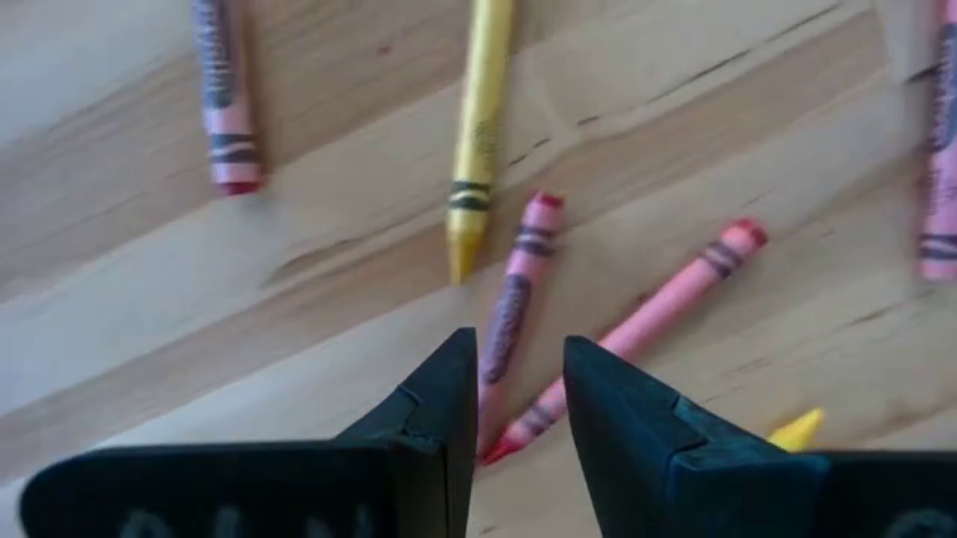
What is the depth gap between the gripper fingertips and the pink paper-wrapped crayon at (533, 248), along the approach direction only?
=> 0.7in
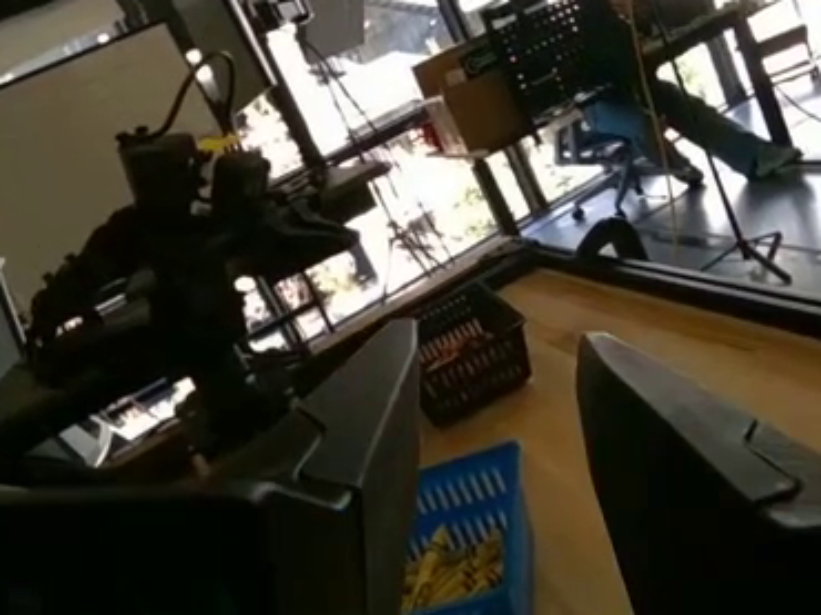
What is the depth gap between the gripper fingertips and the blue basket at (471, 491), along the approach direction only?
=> 8.9in
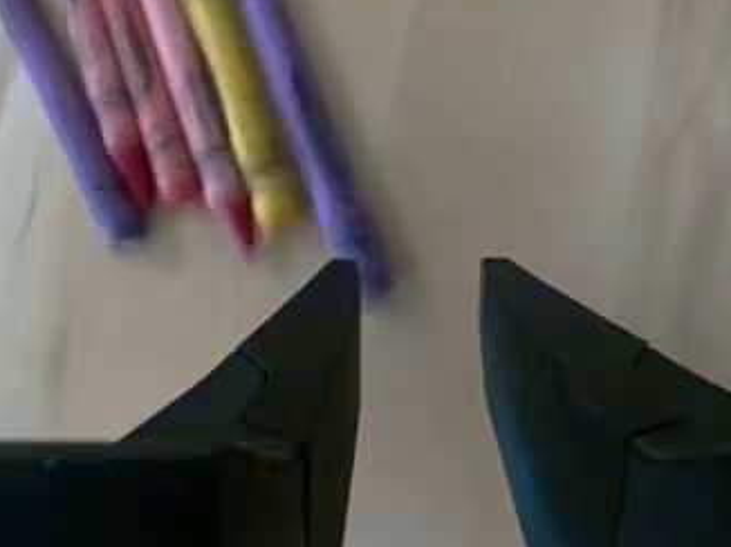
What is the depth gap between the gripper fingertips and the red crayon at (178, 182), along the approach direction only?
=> 1.5in
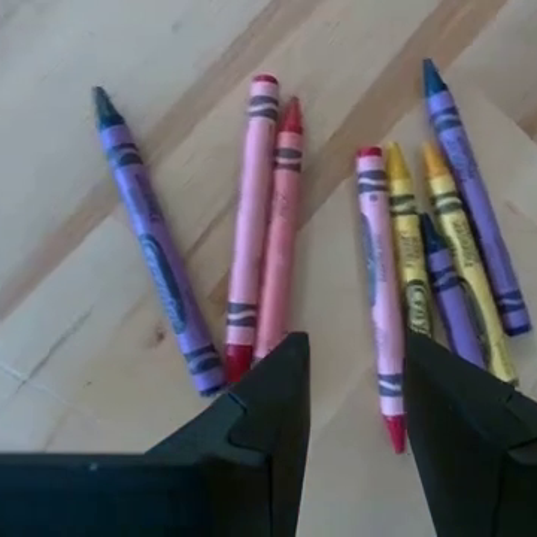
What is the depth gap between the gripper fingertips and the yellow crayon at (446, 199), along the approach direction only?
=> 2.0in
